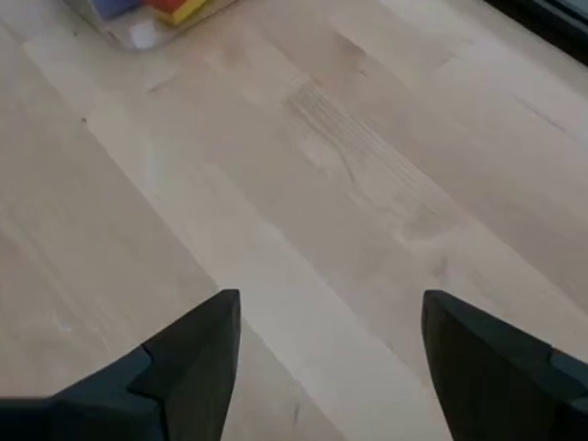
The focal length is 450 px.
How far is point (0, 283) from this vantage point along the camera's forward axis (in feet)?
0.798

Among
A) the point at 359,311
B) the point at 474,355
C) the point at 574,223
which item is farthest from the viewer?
the point at 574,223

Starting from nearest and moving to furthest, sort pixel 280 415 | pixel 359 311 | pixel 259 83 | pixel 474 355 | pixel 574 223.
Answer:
pixel 474 355 < pixel 280 415 < pixel 359 311 < pixel 574 223 < pixel 259 83

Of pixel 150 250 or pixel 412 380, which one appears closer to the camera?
pixel 412 380

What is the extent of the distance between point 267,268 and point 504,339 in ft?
0.589

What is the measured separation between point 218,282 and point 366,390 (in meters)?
0.094

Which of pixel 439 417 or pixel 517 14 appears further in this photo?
pixel 517 14

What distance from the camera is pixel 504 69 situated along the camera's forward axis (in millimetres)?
322

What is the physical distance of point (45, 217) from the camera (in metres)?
0.263

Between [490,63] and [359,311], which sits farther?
[490,63]

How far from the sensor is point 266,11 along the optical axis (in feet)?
1.141

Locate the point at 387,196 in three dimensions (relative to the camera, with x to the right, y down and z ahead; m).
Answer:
(0.056, -0.015, 0.272)

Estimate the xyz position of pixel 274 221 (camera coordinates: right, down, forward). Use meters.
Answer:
(-0.011, 0.001, 0.263)

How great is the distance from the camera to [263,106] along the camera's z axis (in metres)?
0.304

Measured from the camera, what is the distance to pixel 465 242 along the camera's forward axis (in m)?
0.258

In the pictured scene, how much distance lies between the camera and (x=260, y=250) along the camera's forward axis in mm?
254

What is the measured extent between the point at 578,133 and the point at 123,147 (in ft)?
0.969

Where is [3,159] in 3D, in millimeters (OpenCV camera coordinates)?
(-183, -38, 282)

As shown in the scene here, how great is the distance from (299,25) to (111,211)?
0.196 metres

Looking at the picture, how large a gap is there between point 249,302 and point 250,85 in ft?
0.507

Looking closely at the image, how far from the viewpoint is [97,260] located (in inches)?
9.86

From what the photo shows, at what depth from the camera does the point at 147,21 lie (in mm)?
338
